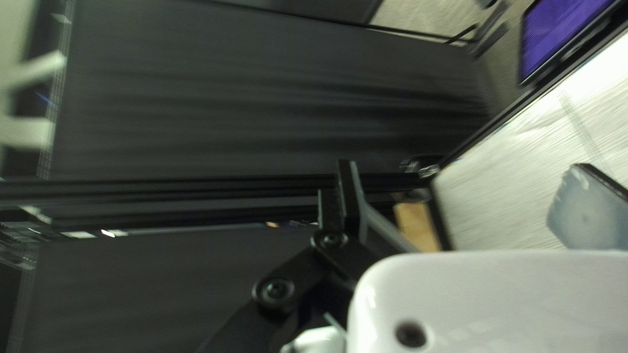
**Question:** What distance separates the point at column 174, row 87 from the camera? A rough figure will do.
**Answer:** 114 cm.

**Question:** What's the depth of the dark curtain @ column 262, row 98 in this frame? A rough figure will do.
**Answer:** 123 cm.

**Question:** Checking: how far is the point at column 318, row 28 from my camera right now? A rough figure will do.
**Answer:** 146 cm.

**Question:** How far away does the point at column 135, row 184 sit from the point where this was shot? A rough figure will do.
**Answer:** 70 cm.

**Question:** What's the distance to the point at column 430, row 39 from the camera position? A rough figure will do.
**Answer:** 173 cm.

